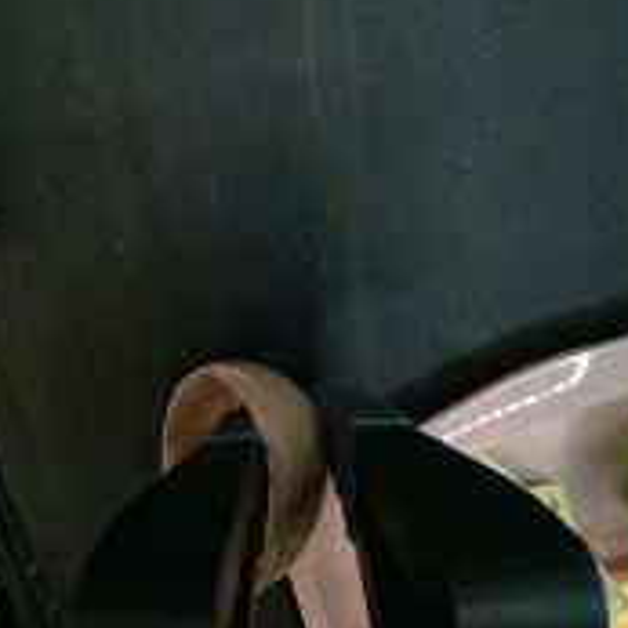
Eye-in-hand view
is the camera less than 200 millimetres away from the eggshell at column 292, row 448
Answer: Yes
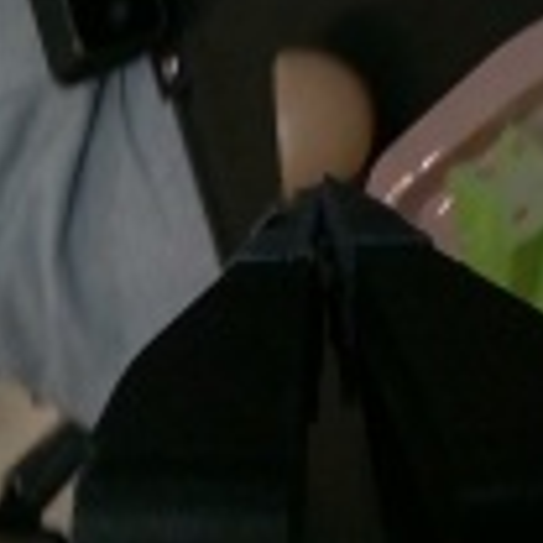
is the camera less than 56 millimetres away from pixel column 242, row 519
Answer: No
